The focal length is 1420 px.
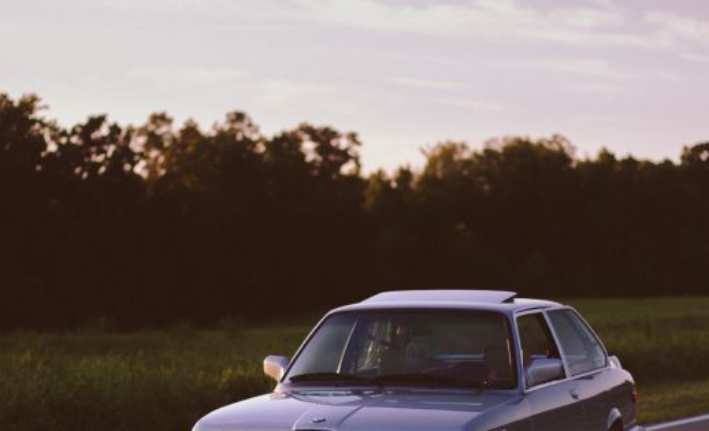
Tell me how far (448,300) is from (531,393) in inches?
38.6

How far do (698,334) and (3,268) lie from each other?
40.2 meters

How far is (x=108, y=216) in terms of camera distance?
7744 centimetres

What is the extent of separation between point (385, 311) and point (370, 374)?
0.50 m

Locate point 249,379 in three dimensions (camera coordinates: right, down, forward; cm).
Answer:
(-138, 217, 1873)

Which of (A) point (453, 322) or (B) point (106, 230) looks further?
(B) point (106, 230)

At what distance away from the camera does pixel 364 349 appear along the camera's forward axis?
32.6 feet

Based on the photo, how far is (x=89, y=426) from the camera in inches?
599

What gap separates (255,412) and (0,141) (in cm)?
6757

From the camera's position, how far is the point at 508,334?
9.68m

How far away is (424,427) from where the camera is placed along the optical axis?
27.7ft

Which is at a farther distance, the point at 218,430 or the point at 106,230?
the point at 106,230

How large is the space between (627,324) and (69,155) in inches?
1537

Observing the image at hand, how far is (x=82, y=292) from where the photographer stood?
72774 millimetres

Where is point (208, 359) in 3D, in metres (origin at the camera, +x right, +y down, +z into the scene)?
(-2.94, 2.91, 28.64)

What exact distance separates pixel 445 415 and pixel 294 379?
5.00ft

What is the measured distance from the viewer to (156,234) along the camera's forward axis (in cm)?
8006

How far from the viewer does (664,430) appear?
55.9ft

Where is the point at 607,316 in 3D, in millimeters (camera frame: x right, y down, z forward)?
(11233, 4507, 62578)

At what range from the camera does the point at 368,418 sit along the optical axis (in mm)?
8588
